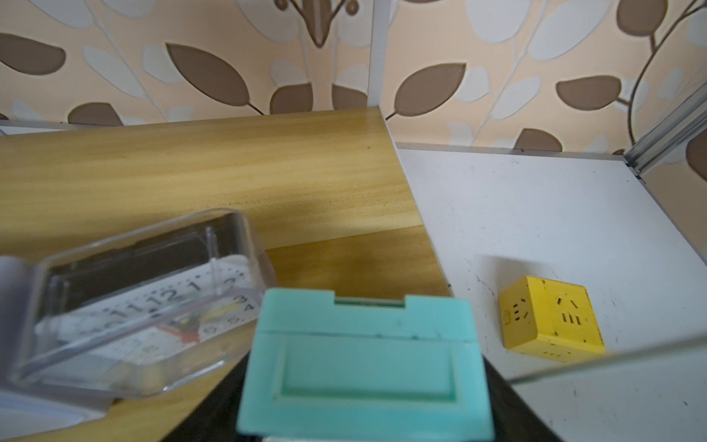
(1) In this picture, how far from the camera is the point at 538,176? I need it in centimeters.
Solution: 41.4 cm.
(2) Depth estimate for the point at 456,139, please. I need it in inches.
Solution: 17.9 in.
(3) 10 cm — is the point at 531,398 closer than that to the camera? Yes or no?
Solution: No.
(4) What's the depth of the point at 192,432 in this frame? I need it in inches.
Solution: 2.7 in.
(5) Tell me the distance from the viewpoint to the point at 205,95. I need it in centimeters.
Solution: 40.2 cm.
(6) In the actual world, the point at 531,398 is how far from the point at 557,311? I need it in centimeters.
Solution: 8.5 cm.
